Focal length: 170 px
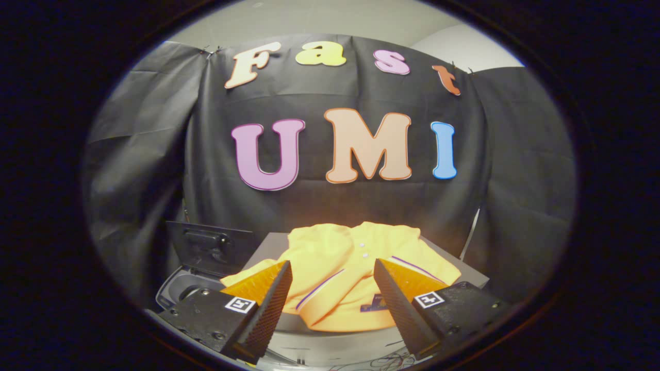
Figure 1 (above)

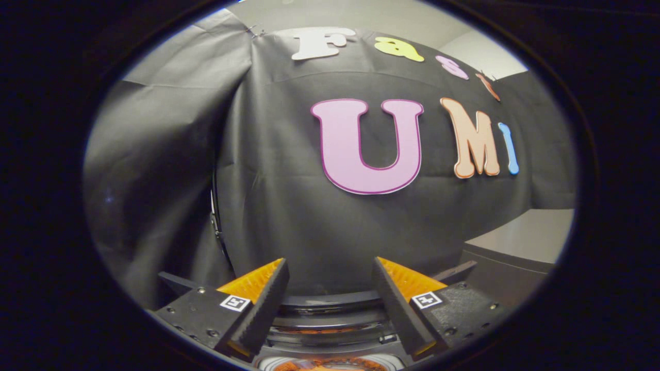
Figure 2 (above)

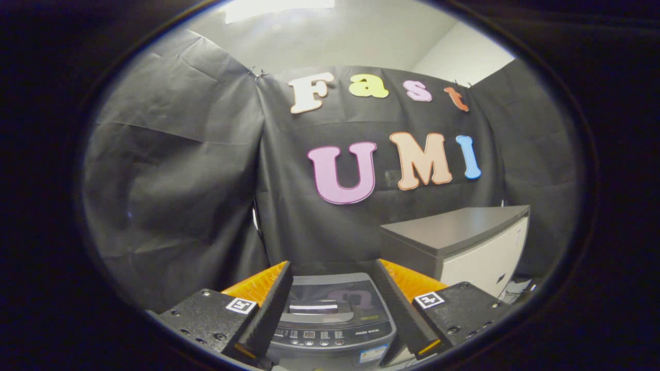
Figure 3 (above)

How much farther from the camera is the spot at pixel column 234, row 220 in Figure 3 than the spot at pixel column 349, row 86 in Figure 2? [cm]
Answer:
15.2cm
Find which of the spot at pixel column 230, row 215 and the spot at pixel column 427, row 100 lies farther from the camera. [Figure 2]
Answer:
the spot at pixel column 427, row 100
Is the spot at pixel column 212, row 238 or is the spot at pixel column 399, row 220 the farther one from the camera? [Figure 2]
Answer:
the spot at pixel column 399, row 220
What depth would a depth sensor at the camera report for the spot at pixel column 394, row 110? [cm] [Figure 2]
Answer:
37.7cm
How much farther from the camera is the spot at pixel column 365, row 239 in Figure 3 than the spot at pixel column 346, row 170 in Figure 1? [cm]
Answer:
10.6cm
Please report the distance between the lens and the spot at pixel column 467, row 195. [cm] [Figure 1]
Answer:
65.1cm
